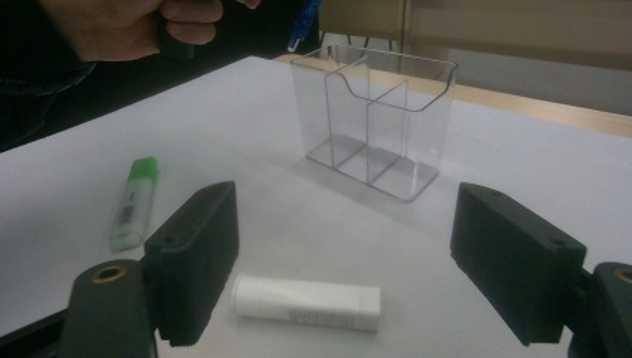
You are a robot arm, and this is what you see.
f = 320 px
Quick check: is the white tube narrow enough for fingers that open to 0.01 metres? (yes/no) no
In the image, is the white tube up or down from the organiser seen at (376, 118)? down
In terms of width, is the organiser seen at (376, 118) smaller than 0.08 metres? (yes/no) no
